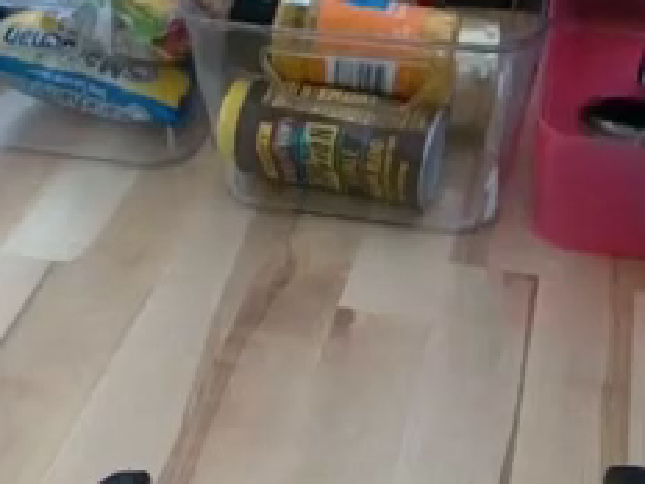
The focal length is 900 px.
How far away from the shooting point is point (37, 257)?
17.62 inches

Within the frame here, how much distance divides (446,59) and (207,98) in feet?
0.388

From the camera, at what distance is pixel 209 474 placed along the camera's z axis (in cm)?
34.3

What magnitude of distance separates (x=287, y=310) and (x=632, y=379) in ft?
0.505

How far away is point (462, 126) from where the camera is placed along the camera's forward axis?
1.480ft

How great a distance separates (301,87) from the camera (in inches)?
17.81

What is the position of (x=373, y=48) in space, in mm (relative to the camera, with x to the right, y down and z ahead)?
(23, -89, 433)

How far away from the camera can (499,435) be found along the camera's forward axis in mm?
358

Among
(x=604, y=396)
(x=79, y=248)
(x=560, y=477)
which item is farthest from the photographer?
(x=79, y=248)

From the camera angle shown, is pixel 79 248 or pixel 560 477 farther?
pixel 79 248

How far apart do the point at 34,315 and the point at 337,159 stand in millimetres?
164

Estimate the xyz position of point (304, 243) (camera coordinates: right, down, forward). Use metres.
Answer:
(-0.009, 0.001, 0.454)

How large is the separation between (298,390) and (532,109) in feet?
0.807

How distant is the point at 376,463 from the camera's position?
34.7cm

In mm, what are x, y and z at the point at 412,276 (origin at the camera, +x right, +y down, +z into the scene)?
(43, 17, 434)

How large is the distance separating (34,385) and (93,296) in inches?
2.34

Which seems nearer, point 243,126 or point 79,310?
point 79,310

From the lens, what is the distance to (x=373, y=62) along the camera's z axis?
0.436m

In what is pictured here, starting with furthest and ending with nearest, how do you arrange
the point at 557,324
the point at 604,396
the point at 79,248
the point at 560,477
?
the point at 79,248 → the point at 557,324 → the point at 604,396 → the point at 560,477

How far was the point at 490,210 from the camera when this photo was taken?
0.464 metres

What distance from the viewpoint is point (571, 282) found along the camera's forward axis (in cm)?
43.0

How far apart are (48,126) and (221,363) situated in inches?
8.30

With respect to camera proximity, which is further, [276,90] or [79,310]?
[276,90]
